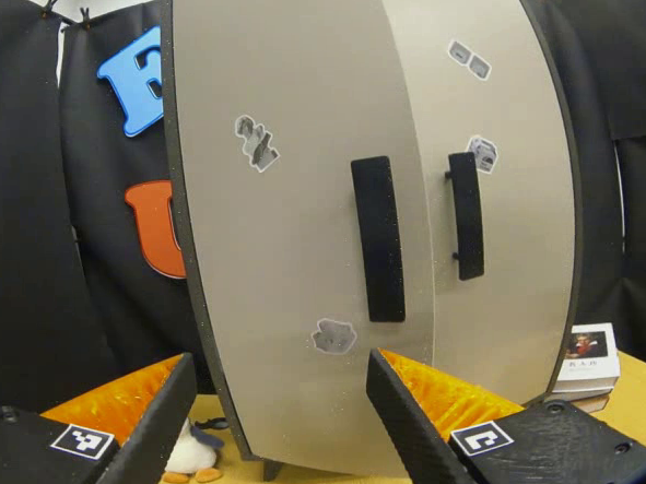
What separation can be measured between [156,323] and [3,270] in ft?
1.67

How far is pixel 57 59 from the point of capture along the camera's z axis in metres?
0.71

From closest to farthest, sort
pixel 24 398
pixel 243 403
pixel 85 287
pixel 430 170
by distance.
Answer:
pixel 430 170
pixel 243 403
pixel 24 398
pixel 85 287

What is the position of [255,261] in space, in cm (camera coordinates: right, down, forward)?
(-7.0, 2.4, 35.6)

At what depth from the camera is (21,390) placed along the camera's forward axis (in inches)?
22.24

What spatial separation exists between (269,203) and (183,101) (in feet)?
0.57

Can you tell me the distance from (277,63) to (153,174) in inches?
30.33

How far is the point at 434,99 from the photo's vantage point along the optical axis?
0.29 metres

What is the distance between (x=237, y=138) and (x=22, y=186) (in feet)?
2.49

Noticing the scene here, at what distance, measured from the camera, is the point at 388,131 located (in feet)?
0.91

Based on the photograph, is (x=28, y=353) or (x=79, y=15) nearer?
(x=28, y=353)

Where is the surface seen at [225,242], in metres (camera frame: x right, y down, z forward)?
(-0.104, 0.001, 0.363)

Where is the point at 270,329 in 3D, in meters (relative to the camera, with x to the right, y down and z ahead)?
(-0.055, 0.110, 0.371)

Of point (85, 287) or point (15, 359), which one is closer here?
point (15, 359)

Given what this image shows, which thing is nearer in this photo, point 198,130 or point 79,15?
point 198,130

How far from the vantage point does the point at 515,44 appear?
314mm

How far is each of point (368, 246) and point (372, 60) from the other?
186mm

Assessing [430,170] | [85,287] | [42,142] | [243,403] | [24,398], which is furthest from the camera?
[85,287]

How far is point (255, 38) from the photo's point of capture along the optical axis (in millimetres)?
297

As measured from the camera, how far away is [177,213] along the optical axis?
37.4 cm

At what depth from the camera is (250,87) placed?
0.31 metres

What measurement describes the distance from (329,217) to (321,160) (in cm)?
6.0

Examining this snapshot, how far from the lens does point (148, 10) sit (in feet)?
2.57
